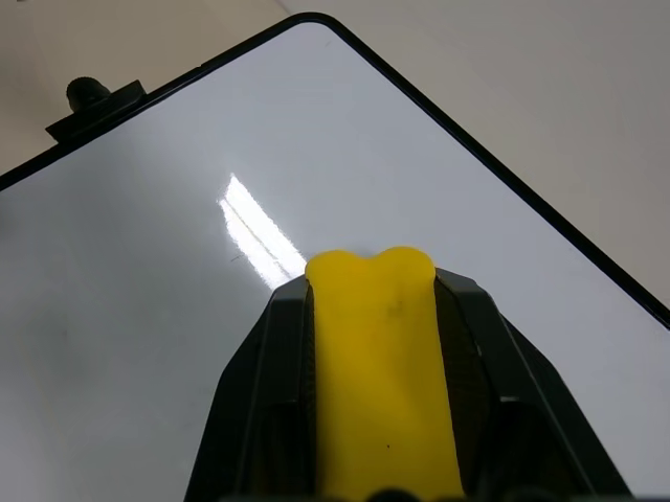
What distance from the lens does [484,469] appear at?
0.067 metres

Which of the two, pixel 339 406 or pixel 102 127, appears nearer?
pixel 339 406

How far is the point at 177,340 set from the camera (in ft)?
0.347

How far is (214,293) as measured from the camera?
0.367 feet

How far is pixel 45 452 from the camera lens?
0.091 metres

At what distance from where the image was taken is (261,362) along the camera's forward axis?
67 mm

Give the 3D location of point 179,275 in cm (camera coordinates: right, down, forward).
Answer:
(-4.1, 0.7, 11.3)

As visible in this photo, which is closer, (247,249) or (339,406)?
(339,406)

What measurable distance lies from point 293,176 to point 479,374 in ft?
0.266

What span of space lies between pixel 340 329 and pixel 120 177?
0.081 m

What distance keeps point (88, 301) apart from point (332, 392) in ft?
0.229

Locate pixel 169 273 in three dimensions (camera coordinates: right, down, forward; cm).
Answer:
(-4.4, 0.6, 11.3)

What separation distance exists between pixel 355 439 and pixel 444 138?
9.3 cm

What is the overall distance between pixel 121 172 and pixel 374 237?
77 mm

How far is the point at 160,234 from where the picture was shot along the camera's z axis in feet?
0.381

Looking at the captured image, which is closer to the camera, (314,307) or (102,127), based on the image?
(314,307)

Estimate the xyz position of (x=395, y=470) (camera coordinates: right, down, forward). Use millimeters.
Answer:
(12, 41, 77)

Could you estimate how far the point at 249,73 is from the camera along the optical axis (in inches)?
5.39

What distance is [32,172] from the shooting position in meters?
0.121

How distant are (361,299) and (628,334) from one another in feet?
0.234

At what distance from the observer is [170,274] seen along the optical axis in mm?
113
